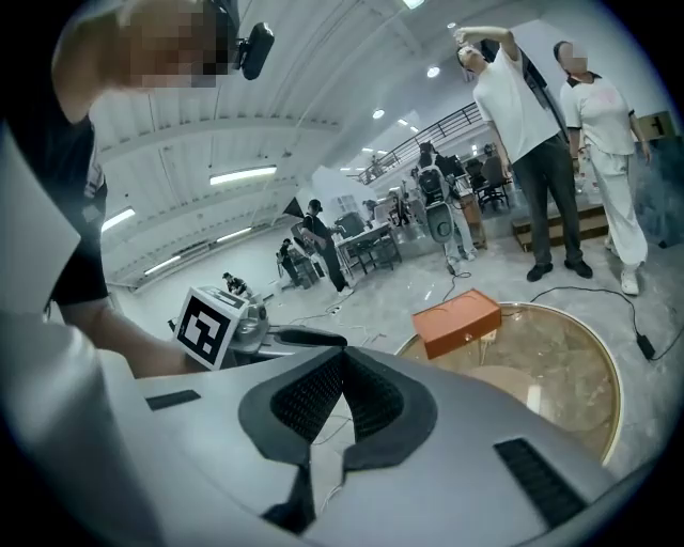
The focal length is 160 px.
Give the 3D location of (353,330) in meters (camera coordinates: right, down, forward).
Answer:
(0.097, 0.612, 1.528)

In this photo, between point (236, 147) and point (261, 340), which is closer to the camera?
point (261, 340)

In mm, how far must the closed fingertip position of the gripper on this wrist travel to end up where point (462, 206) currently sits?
2257

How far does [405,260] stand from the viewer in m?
2.815

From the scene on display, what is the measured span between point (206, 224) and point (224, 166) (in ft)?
7.771

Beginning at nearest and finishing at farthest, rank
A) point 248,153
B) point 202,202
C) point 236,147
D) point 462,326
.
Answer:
1. point 462,326
2. point 236,147
3. point 248,153
4. point 202,202

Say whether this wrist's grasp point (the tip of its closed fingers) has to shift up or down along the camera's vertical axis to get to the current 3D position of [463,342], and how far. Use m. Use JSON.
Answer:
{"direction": "down", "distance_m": 0.151}

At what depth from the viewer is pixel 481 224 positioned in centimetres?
166.8

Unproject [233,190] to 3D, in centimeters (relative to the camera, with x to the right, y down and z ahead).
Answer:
(-240.2, -170.7, 293.7)

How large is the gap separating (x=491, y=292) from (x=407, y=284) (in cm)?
97.4

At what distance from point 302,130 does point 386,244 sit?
2.400m

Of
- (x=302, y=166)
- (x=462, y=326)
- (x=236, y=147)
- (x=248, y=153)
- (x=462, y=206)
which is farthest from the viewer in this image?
(x=302, y=166)

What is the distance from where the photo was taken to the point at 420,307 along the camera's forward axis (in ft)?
4.513

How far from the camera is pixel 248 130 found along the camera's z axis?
4.971ft

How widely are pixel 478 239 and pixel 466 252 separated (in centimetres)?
37.8

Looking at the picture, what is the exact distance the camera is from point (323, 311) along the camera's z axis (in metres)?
2.338

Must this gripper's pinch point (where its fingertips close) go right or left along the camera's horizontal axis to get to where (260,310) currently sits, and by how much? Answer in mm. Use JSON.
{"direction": "left", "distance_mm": 96}

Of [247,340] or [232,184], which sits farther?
[232,184]

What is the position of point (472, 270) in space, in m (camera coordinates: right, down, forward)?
(1.364, 0.024, 1.435)

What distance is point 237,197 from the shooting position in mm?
3032

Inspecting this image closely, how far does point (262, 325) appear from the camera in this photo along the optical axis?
0.175 m

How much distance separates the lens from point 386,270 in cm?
277.8

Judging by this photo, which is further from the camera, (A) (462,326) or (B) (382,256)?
(B) (382,256)

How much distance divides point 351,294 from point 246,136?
2.902m

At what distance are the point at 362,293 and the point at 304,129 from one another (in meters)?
2.722

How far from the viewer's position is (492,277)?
1168mm

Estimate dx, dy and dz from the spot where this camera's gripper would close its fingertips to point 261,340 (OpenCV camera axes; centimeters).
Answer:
(-7.9, 2.3, 4.5)
